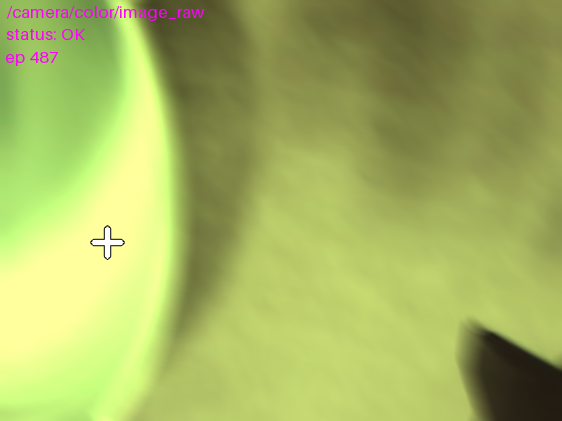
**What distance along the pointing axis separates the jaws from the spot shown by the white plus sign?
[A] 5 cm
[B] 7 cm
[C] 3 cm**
B

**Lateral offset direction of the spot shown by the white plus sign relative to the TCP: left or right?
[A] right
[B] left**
B

